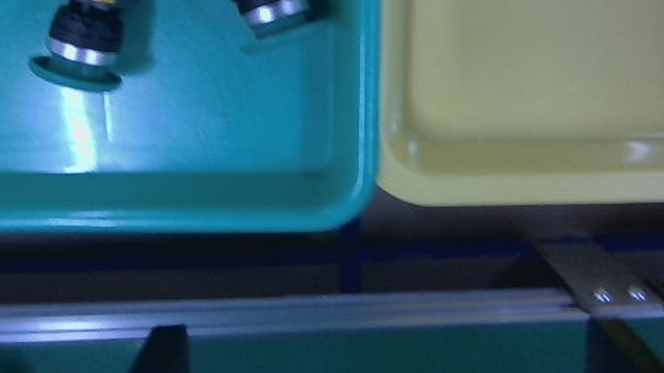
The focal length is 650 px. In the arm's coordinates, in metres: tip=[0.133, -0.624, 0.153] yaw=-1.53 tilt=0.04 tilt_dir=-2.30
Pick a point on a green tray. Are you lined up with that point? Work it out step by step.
Green tray: pixel (230, 131)
Going straight down, the gripper lands at: (354, 190)
Error right in the picture ≈ -0.056 m
Error up in the picture ≈ 0.023 m
Picture right, in the arm's axes = (cos(yaw), sin(yaw)) = (cos(-1.53), sin(-1.53)) = (0.041, -0.999)
Picture up, in the arm's axes = (-sin(yaw), cos(yaw)) = (0.999, 0.041)
Move = error right × picture right + error up × picture up = -0.056 × (0.041, -0.999) + 0.023 × (0.999, 0.041) = (0.021, 0.057) m
Goal = tip + move = (0.133, -0.624) + (0.021, 0.057) = (0.154, -0.567) m
Length of the move = √(0.021² + 0.057²) = 0.061 m
Lined up (within 0.02 m)? 0.061 ≥ 0.02, so no
